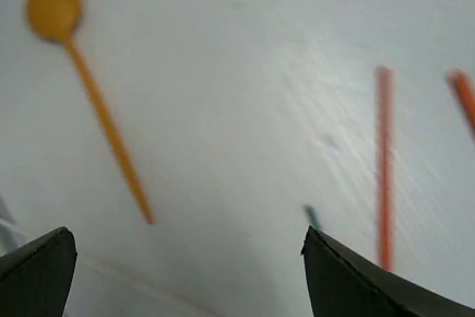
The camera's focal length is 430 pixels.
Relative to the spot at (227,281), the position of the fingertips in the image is higher.
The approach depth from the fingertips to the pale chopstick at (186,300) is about 4 centimetres.
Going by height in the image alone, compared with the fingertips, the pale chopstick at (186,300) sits lower.
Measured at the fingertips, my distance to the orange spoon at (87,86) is 17 centimetres.
